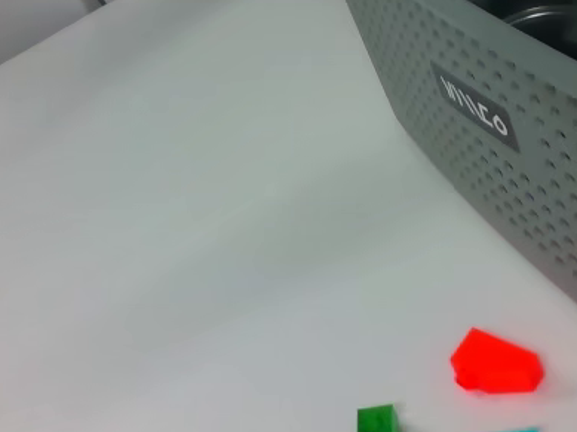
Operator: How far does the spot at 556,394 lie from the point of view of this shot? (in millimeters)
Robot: 368 mm
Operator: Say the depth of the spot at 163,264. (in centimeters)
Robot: 51.5 cm
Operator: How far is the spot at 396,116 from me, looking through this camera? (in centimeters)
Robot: 49.6 cm
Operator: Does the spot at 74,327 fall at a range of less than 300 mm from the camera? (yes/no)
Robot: No
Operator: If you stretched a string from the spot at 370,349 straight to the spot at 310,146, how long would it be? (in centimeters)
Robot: 15.9 cm
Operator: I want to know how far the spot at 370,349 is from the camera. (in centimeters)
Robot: 41.8 cm
